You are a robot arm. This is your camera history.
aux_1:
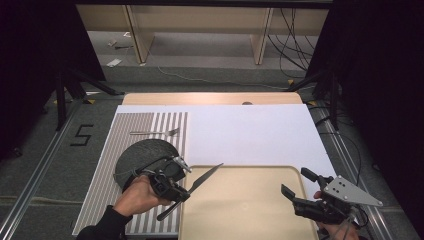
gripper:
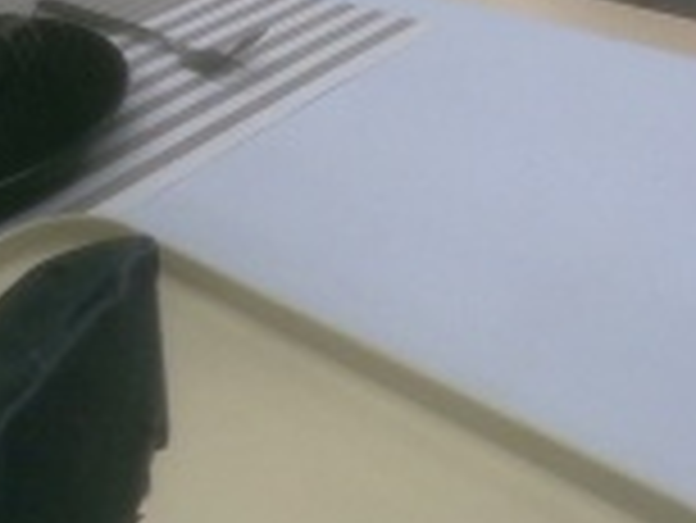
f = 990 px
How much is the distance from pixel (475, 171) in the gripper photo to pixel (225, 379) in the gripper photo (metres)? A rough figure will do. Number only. 0.16
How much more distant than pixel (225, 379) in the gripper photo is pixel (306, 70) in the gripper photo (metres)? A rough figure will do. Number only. 0.18
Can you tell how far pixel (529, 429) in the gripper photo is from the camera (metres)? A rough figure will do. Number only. 0.30
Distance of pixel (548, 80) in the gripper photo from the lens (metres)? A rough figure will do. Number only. 0.50
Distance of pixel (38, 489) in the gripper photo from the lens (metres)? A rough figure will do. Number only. 0.07
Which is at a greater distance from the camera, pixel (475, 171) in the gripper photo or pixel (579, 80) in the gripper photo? pixel (579, 80) in the gripper photo
